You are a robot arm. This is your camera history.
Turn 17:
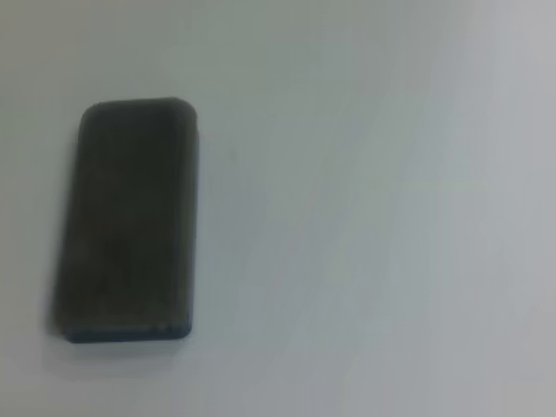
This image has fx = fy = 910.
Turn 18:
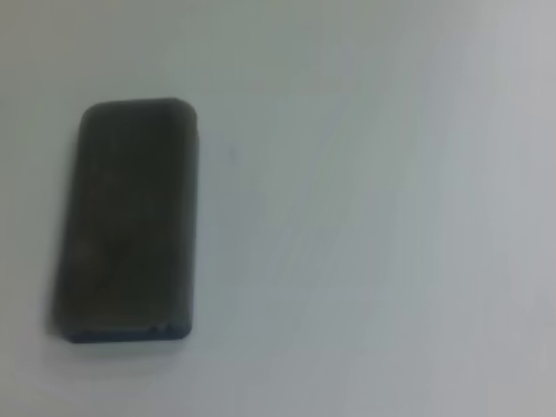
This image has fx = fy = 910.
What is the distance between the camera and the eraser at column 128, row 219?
Measured from the camera, the eraser at column 128, row 219 is 34.4 cm away.
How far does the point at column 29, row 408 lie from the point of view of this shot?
The point at column 29, row 408 has a depth from the camera of 31.6 cm.
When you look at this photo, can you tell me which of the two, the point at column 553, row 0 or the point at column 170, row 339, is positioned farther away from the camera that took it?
Looking at the point at column 553, row 0 and the point at column 170, row 339, the one further back is the point at column 553, row 0.
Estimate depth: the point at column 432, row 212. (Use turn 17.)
The camera sees the point at column 432, row 212 at a depth of 31.8 cm.
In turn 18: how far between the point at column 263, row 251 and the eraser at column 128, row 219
Taking depth into account, the point at column 263, row 251 and the eraser at column 128, row 219 are 5.2 cm apart.
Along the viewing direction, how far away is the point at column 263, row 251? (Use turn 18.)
The point at column 263, row 251 appears at a camera distance of 34.4 cm.
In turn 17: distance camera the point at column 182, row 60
The image puts the point at column 182, row 60 at a depth of 36.3 cm.
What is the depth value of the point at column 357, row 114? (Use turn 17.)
The estimated depth of the point at column 357, row 114 from the camera is 33.9 cm.
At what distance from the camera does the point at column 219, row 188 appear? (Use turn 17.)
The point at column 219, row 188 lies at roughly 32.5 cm from the camera.
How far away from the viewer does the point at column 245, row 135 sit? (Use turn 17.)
The point at column 245, row 135 is at a depth of 33.6 cm.
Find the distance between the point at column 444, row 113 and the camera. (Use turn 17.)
Seen from the camera, the point at column 444, row 113 lies at a depth of 33.8 cm.
